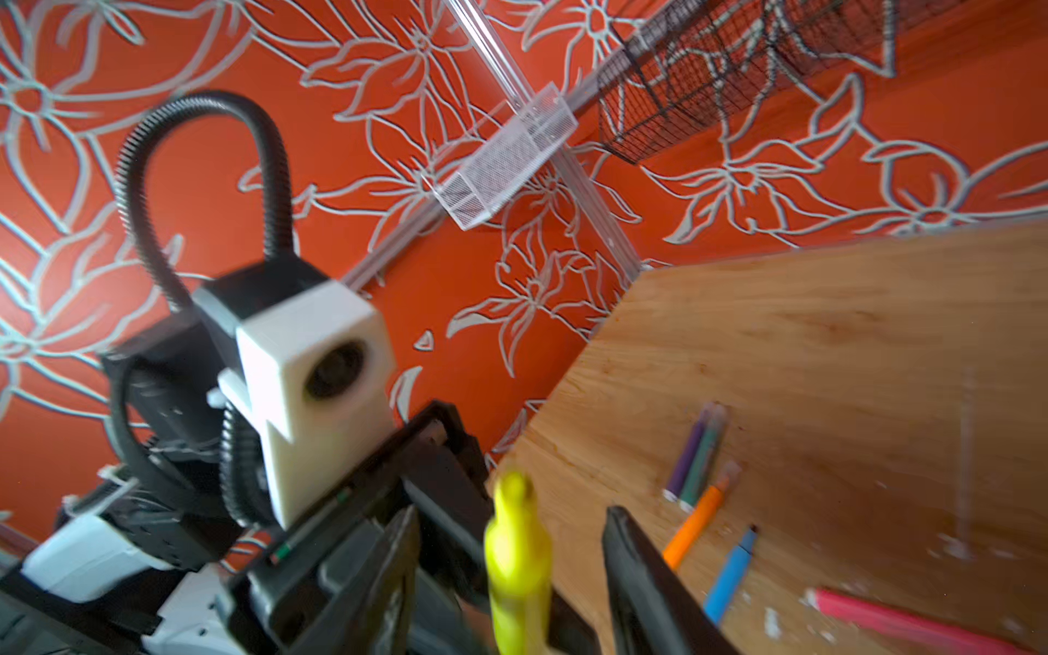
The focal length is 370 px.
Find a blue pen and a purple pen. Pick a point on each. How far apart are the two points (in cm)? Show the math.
Blue pen: pixel (733, 571), depth: about 33.9 cm
Purple pen: pixel (674, 485), depth: about 43.2 cm
Offset across the image: about 3.7 cm
Depth offset = 43.2 - 33.9 = 9.3 cm
Straight-line distance = sqrt(offset across the image^2 + depth offset^2) = sqrt(3.7^2 + 9.3^2) = 10.0 cm
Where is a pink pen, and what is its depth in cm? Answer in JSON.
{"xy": [889, 621], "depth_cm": 25.7}
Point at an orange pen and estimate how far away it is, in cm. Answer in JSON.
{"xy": [715, 494], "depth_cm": 39.7}
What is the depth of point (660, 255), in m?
0.843
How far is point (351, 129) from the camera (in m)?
0.648
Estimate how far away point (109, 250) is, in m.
0.514
